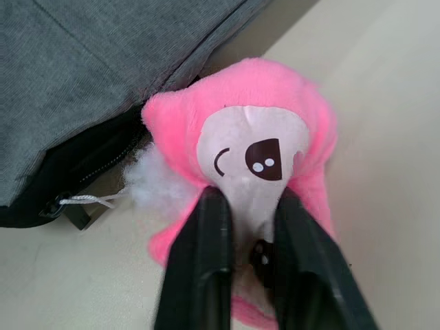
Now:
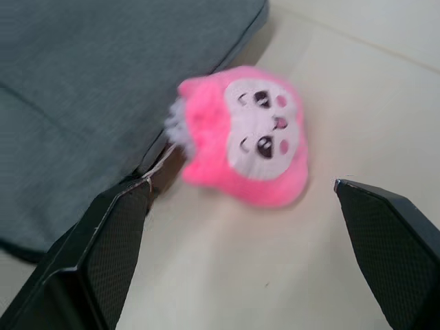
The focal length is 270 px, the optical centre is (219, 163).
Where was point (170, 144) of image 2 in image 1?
moved
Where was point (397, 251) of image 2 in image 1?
on the gripper
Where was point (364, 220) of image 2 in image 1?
on the gripper
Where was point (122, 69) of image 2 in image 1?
out of view
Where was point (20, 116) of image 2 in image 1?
out of view
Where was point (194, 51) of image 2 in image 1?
out of view
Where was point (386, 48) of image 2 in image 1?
out of view
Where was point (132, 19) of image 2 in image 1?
out of view
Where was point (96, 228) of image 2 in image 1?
on the gripper
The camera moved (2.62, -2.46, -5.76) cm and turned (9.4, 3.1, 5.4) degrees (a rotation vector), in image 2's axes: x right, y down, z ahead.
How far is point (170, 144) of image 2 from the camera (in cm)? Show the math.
Match in image 1: it moved, so can't triangulate
Estimated depth ≈ 18.0 cm
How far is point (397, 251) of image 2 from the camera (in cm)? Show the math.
Match in image 1: it moves with the camera, so can't triangulate
Estimated depth ≈ 6.9 cm
